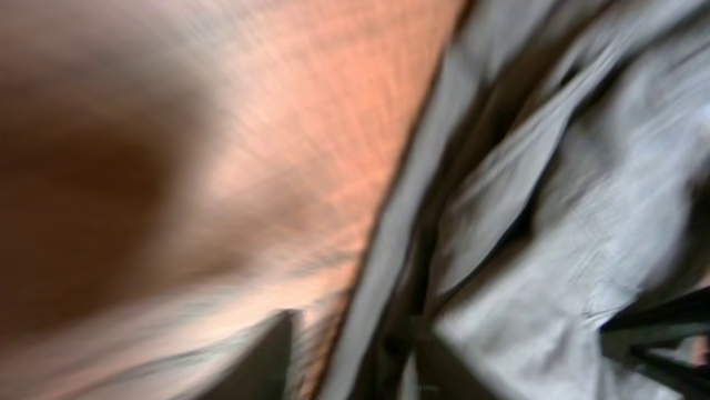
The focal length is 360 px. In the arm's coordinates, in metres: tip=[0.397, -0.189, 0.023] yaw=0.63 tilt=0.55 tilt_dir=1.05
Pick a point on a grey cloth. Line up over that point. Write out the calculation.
Grey cloth: at (534, 231)
Where the gripper would land: (306, 279)
Offset right in the picture ≈ 0.094 m
Offset up in the picture ≈ 0.008 m
Picture right, in the arm's axes = (cos(yaw), sin(yaw)) = (cos(0.63), sin(0.63)) = (0.808, 0.589)
Picture up, in the arm's axes = (-sin(yaw), cos(yaw)) = (-0.589, 0.808)
Move = offset right × picture right + offset up × picture up = 0.094 × (0.808, 0.589) + 0.008 × (-0.589, 0.808) = (0.071, 0.062) m
Goal = tip + move = (0.397, -0.189) + (0.071, 0.062) = (0.468, -0.127) m
Length of the move = √(0.071² + 0.062²) = 0.094 m
Already lined up (within 0.02 m)? 0.094 ≥ 0.02, so no
